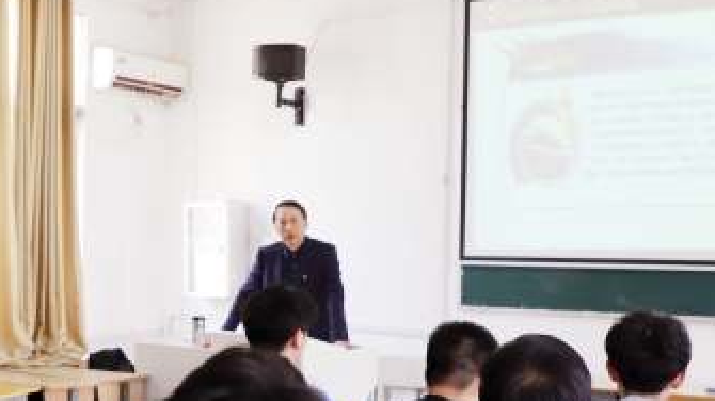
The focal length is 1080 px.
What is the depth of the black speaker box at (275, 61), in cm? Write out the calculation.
Edge pixels: (252, 63), (306, 63)
Real size ≈ 35.8 cm
Apparent size = 306 − 252 = 54 px
Distance from the camera = focal length × real size ÷ apparent size = 1080 × 35.8 ÷ 54 = 716.0 cm
